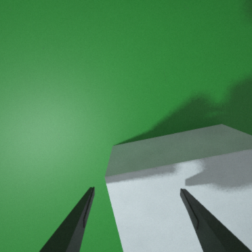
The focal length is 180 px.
<question>Would you say the spot at (241, 64) lies more than 9 cm from where the camera is? Return a boolean.</question>
<answer>True</answer>
<question>Estimate the camera's range to the box at (209, 174).</question>
<answer>15 cm.</answer>
<question>In three-dimensional space, how far apart are the spot at (218, 177) and the box at (209, 174)?</question>
<answer>1 cm.</answer>
<question>Please compare the spot at (175, 71) and the spot at (155, 165) and say which is nearer to the camera.</question>
<answer>The spot at (155, 165).</answer>
<question>For this image, determine the depth of the spot at (218, 177).</question>
<answer>15 cm.</answer>
<question>Estimate the distance that separates the spot at (155, 165) and the spot at (241, 64).</question>
<answer>16 cm.</answer>
<question>What depth does the camera see the spot at (125, 34) at?</question>
<answer>21 cm.</answer>
<question>How far is the spot at (220, 92) from the spot at (175, 71)?</question>
<answer>6 cm.</answer>
